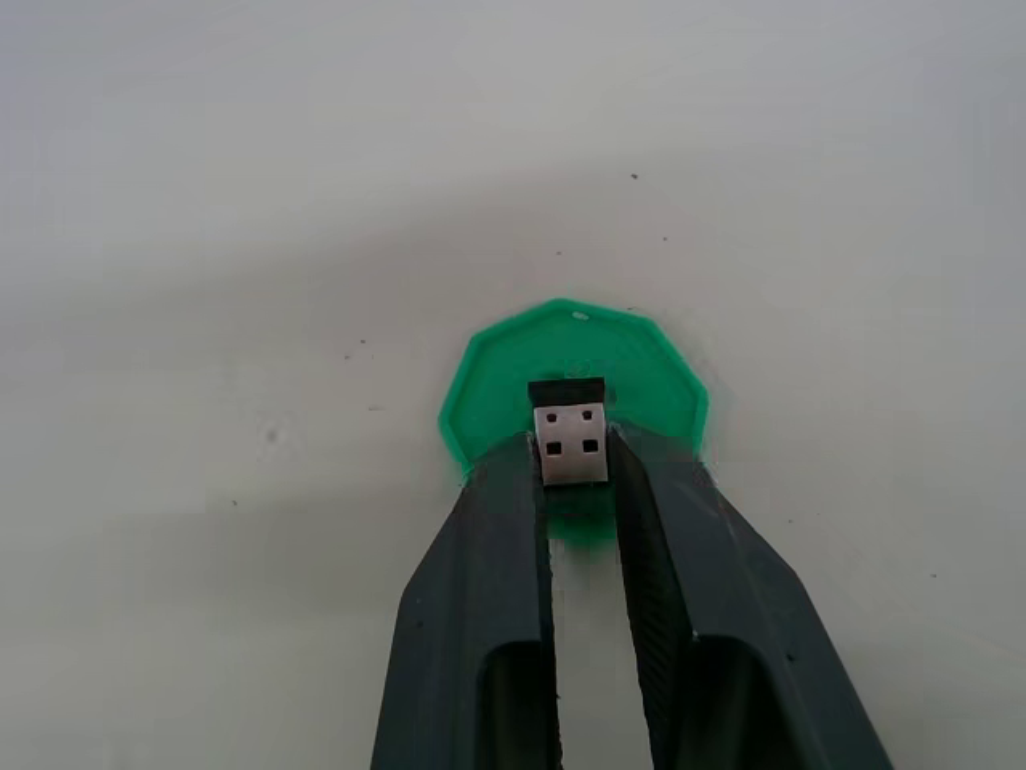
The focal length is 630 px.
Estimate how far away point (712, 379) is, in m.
0.118
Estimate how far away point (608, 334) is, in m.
0.122
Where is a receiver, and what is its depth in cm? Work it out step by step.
Pixel: (574, 443)
Edges: (565, 379), (573, 483)
Apparent size = √((573 − 565)² + (483 − 379)²) = 104 px
True size ≈ 1.7 cm
Depth = focal length × true size / apparent size = 630 × 1.7 / 104 = 10.3 cm
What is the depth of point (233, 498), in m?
0.117
